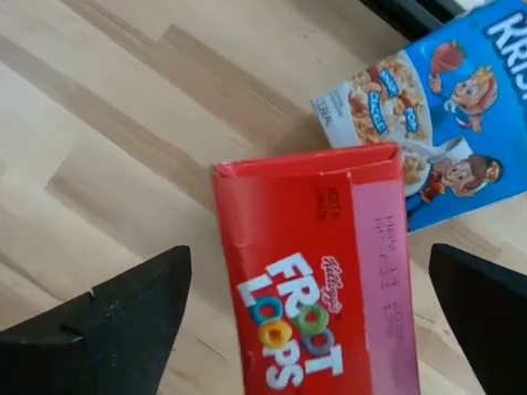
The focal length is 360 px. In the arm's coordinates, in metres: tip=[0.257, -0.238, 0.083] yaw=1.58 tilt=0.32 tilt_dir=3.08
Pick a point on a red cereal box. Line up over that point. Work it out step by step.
Red cereal box: at (320, 273)
Where the gripper would land: (315, 259)
Gap right in the picture ≈ -0.003 m
Gap up in the picture ≈ 0.003 m
Picture right, in the arm's axes = (cos(yaw), sin(yaw)) = (cos(1.58), sin(1.58)) = (-0.009, 1.000)
Picture up, in the arm's axes = (-sin(yaw), cos(yaw)) = (-1.000, -0.009)
Move = gap right * picture right + gap up * picture up = -0.003 * (-0.009, 1.000) + 0.003 * (-1.000, -0.009) = (-0.003, -0.003) m
Target = tip + move = (0.257, -0.238) + (-0.003, -0.003) = (0.254, -0.241) m
Distance to move = sqrt((-0.003)^2 + (-0.003)^2) = 0.004 m
Lined up to begin with (within 0.02 m)? 0.004 < 0.02, so yes
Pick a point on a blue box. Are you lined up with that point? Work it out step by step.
Blue box: at (494, 99)
Where the gripper would land: (315, 259)
Gap right in the picture ≈ 0.075 m
Gap up in the picture ≈ 0.057 m
Picture right, in the arm's axes = (cos(yaw), sin(yaw)) = (cos(1.58), sin(1.58)) = (-0.009, 1.000)
Picture up, in the arm's axes = (-sin(yaw), cos(yaw)) = (-1.000, -0.009)
Move = gap right * picture right + gap up * picture up = 0.075 * (-0.009, 1.000) + 0.057 * (-1.000, -0.009) = (-0.058, 0.074) m
Target = tip + move = (0.257, -0.238) + (-0.058, 0.074) = (0.199, -0.164) m
Distance to move = sqrt((-0.058)^2 + 0.074^2) = 0.094 m
Lined up (within 0.02 m)? 0.094 >= 0.02, so no
